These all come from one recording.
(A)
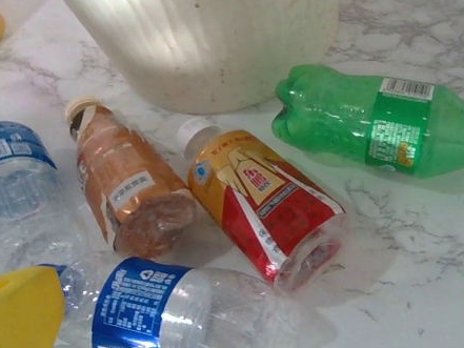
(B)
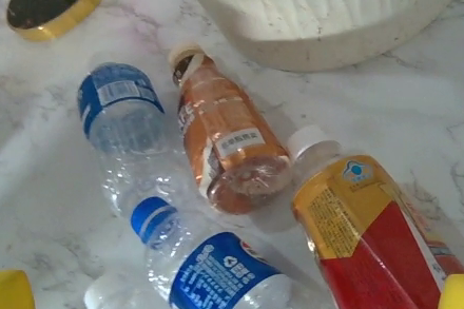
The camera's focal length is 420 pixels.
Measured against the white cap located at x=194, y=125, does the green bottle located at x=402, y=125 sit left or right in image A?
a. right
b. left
a.
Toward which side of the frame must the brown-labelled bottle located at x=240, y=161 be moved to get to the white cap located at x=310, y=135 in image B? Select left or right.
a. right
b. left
a.
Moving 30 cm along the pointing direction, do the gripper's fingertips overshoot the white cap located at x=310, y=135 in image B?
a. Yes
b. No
a.
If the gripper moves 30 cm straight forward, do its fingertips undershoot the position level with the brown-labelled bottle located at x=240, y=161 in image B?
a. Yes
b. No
b.
